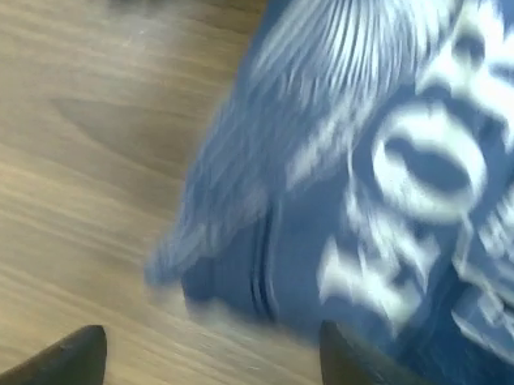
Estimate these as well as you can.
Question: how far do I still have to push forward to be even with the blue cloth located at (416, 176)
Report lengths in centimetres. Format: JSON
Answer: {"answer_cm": 4.2}

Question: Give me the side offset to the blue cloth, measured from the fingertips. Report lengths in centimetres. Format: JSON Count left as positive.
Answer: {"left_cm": -6.3}

